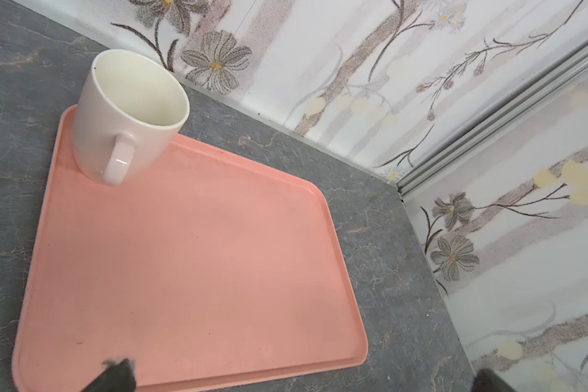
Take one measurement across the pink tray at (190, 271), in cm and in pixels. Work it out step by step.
True size ≈ 38.2 cm
Opposite edges: (33, 252), (360, 318)
Size in pixels = sqrt((360 - 33)^2 + (318 - 252)^2) = 334 px
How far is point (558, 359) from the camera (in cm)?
62.8
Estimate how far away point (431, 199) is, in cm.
88.5
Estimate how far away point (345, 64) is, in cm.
61.0
